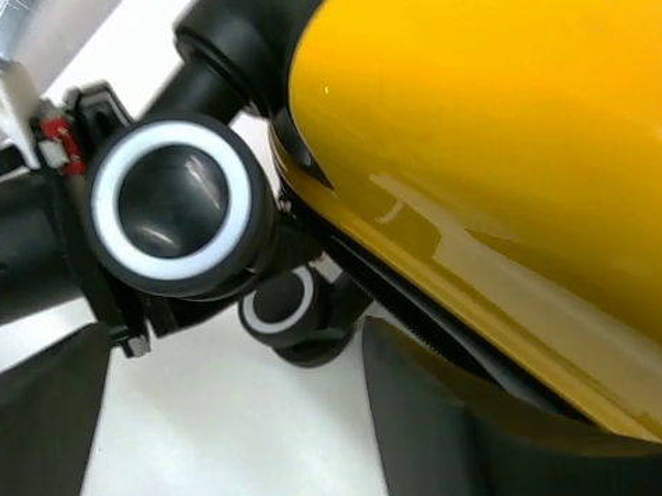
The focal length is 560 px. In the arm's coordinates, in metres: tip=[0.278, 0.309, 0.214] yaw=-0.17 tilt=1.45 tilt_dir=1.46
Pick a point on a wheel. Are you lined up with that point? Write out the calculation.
Wheel: at (175, 208)
Going straight down, the gripper lands at: (398, 464)
Gap right in the image ≈ -0.012 m
Gap up in the image ≈ 0.035 m
Image right, in the arm's axes = (cos(yaw), sin(yaw)) = (cos(-0.17), sin(-0.17)) = (0.986, -0.169)
Image up, in the arm's axes = (-sin(yaw), cos(yaw)) = (0.169, 0.986)
Move = gap right · image right + gap up · image up = -0.012 · (0.986, -0.169) + 0.035 · (0.169, 0.986) = (-0.006, 0.037) m
Goal = tip + move = (0.278, 0.309) + (-0.006, 0.037) = (0.272, 0.346) m
Distance to move = √((-0.006)² + 0.037²) = 0.037 m
Lined up (within 0.02 m)? 0.037 ≥ 0.02, so no
